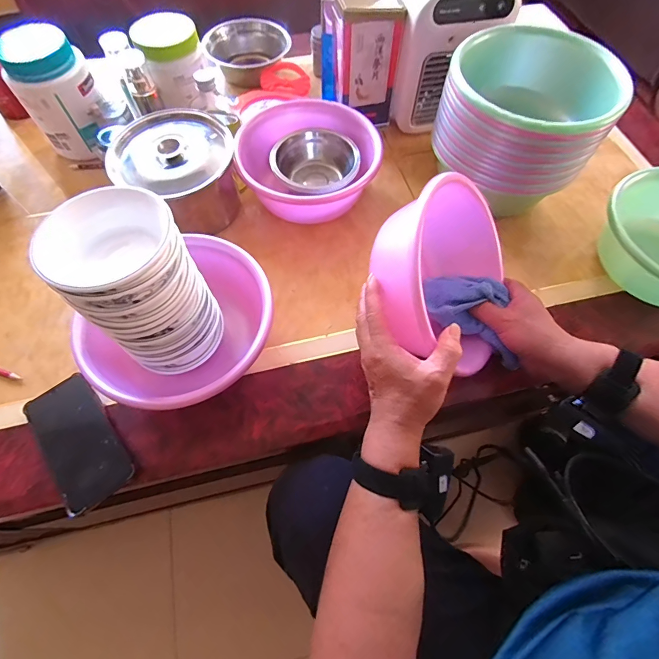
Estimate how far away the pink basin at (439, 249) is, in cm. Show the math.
Edge pixels: (456, 172), (456, 375)
Physical span ≈ 25.3 cm
Apparent span = 375 - 172 = 203 px
Focal length ≈ 380 px
Depth = focal length · physical span / apparent span = 380 · 25.3 / 203 = 47.4 cm
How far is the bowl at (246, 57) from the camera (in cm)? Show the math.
Edge pixels: (201, 42), (292, 41)
Physical span ≈ 19.8 cm
Apparent span = √((292 - 201)² + (42 - 41)²) = 91 px
Depth = focal length · physical span / apparent span = 380 · 19.8 / 91 = 82.7 cm
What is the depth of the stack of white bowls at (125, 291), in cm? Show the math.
Edge pixels: (62, 204), (217, 348)
Physical span ≈ 22.6 cm
Apparent span = √((217 - 62)² + (348 - 204)²) = 212 px
Depth = focal length · physical span / apparent span = 380 · 22.6 / 212 = 40.5 cm
